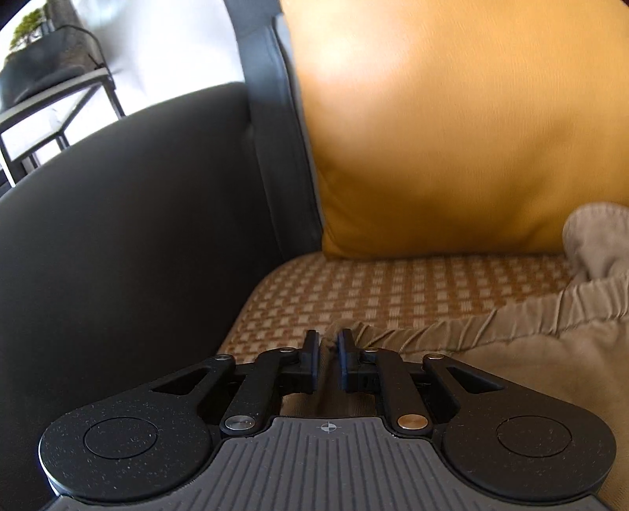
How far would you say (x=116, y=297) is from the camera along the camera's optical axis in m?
0.190

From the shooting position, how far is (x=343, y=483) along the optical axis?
44 millimetres

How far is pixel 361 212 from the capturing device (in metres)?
0.257

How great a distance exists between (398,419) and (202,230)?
0.871 feet

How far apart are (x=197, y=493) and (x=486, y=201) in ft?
0.796

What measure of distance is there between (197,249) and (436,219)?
0.729 feet

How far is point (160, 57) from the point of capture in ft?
1.218

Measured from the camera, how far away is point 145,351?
20.2 cm

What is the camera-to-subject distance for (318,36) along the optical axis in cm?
17.5

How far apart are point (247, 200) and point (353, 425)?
0.303 meters

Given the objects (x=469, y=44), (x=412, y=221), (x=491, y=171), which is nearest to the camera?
(x=469, y=44)

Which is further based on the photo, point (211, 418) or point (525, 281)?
point (525, 281)

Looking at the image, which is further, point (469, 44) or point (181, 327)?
point (181, 327)

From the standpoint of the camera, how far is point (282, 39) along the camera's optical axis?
0.863ft

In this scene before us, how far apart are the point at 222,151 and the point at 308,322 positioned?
8.42 inches

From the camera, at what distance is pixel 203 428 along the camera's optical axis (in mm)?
56

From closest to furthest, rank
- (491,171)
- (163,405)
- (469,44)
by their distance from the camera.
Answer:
(163,405) → (469,44) → (491,171)

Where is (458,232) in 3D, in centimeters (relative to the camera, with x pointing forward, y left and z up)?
(23.2, -11.3, 3.3)

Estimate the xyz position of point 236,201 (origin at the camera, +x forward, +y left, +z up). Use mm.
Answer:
(313, 100, 78)

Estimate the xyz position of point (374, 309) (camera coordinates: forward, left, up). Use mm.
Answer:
(238, -40, -33)

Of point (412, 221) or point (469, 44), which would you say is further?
point (412, 221)

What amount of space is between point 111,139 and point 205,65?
28.4cm

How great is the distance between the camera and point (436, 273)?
248 mm
